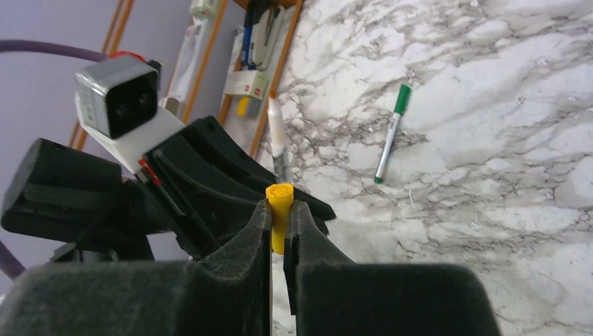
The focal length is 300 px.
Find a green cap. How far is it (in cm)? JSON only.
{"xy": [404, 90], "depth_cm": 41.7}
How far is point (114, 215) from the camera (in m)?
0.265
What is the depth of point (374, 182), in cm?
42.3
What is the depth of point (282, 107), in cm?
61.0
